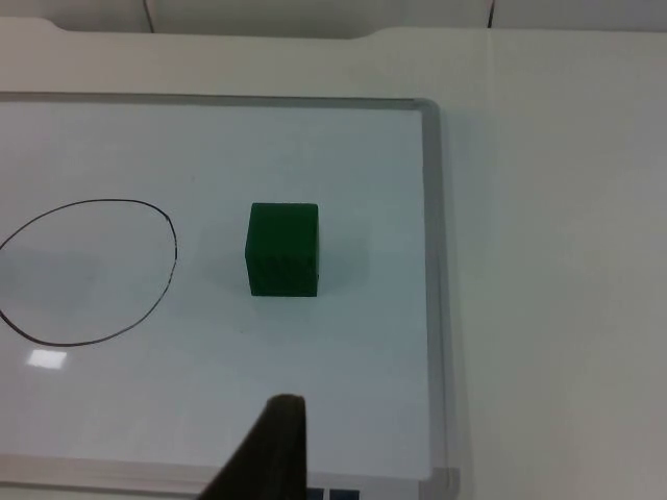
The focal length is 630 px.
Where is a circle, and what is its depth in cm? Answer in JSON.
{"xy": [87, 270], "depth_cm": 49.8}
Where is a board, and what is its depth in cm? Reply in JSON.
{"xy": [172, 391], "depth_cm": 42.7}
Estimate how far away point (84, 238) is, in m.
0.52
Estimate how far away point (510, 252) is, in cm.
49.7
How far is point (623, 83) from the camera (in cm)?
63.1
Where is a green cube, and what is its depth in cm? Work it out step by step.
Pixel: (283, 229)
Endpoints: (281, 203), (281, 296)
Size in pixels = 296 − 203 = 93 px
Actual size ≈ 6.8 cm
Depth = focal length × actual size / size in pixels = 630 × 6.8 / 93 = 46.1 cm
